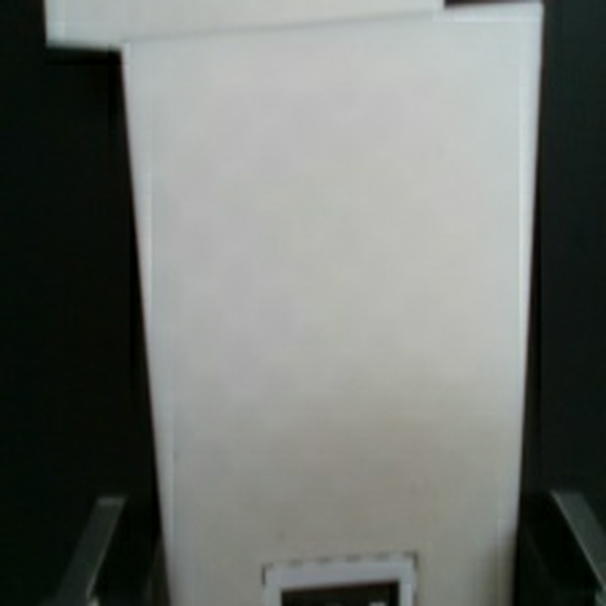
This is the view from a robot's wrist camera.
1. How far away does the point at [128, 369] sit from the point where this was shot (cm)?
23.7 cm
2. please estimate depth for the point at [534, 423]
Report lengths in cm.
25.6 cm
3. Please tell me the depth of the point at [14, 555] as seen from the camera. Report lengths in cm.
25.1 cm
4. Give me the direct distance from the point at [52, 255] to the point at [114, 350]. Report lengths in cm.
4.1 cm
